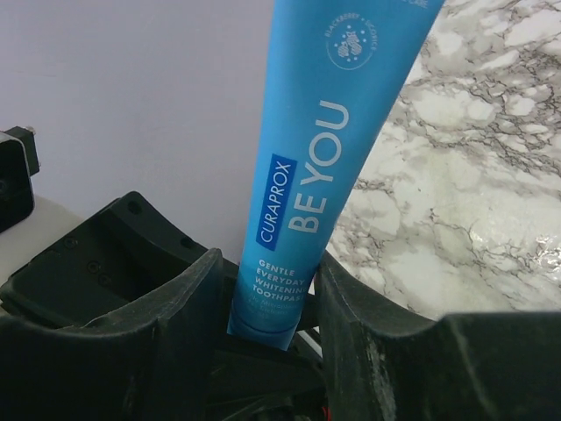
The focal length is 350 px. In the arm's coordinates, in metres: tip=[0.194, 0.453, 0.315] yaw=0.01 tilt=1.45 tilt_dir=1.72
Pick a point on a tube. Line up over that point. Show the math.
Tube: pixel (342, 59)
Going straight down, the gripper lands at: (510, 335)
Error right in the image: about 0.076 m, after correcting for the viewing angle (in raw pixels, the point is left of the landing spot)
Error up in the image: about 0.020 m
Image right, in the arm's axes = (cos(yaw), sin(yaw)) = (cos(0.01), sin(0.01)) = (1.000, 0.010)
Image up, in the arm's axes = (-sin(yaw), cos(yaw)) = (-0.010, 1.000)
Move = error right * image right + error up * image up = 0.076 * (1.000, 0.010) + 0.020 * (-0.010, 1.000) = (0.076, 0.021) m
New position = tip + move = (0.194, 0.453) + (0.076, 0.021) = (0.270, 0.474) m
Length of the move = sqrt(0.076^2 + 0.021^2) = 0.079 m
Already lined up (within 0.02 m)? 0.079 >= 0.02, so no
